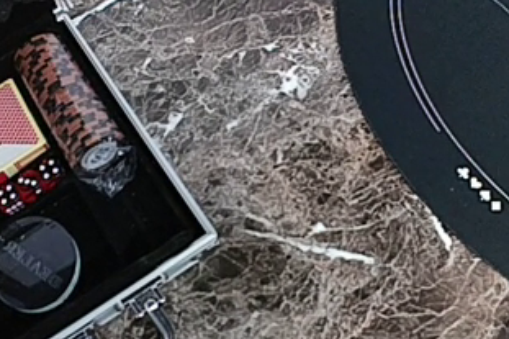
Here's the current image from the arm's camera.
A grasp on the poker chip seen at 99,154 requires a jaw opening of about 3.8 centimeters.
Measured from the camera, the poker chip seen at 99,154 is 33.9 centimeters away.
